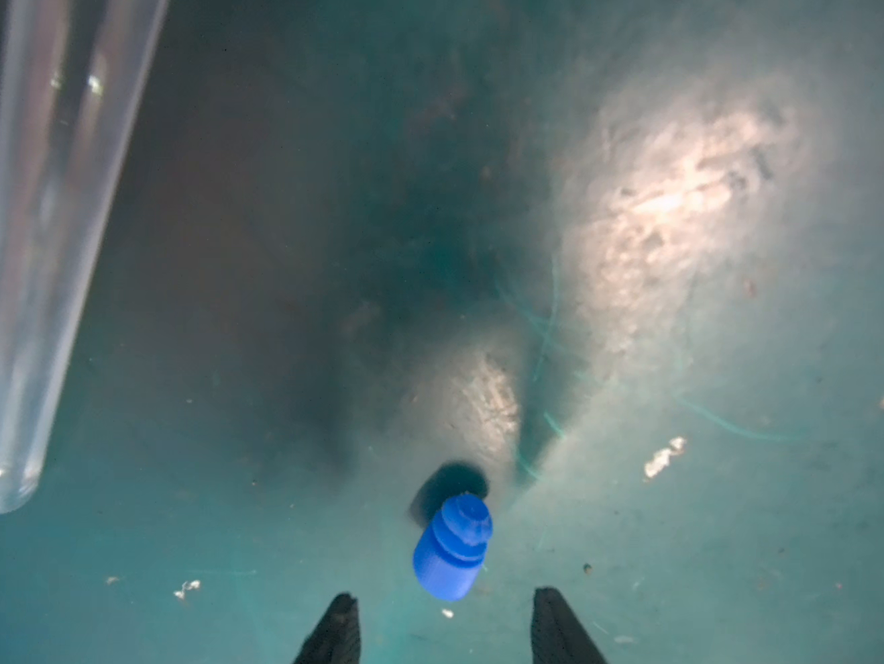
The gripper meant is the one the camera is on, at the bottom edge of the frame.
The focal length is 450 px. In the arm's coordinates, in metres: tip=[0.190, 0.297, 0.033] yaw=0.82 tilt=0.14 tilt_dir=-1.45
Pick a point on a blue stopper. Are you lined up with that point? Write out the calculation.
Blue stopper: pixel (451, 550)
Spot straight below the gripper: (441, 582)
Gap right in the image ≈ 0.002 m
Gap up in the image ≈ 0.009 m
Image right, in the arm's axes = (cos(yaw), sin(yaw)) = (cos(0.82), sin(0.82)) = (0.682, 0.731)
Image up, in the arm's axes = (-sin(yaw), cos(yaw)) = (-0.731, 0.682)
Move = gap right * image right + gap up * image up = 0.002 * (0.682, 0.731) + 0.009 * (-0.731, 0.682) = (-0.005, 0.008) m
New position = tip + move = (0.190, 0.297) + (-0.005, 0.008) = (0.185, 0.305) m
Length of the move = sqrt((-0.005)^2 + 0.008^2) = 0.009 m
Lined up (within 0.02 m)? 0.009 < 0.02, so yes
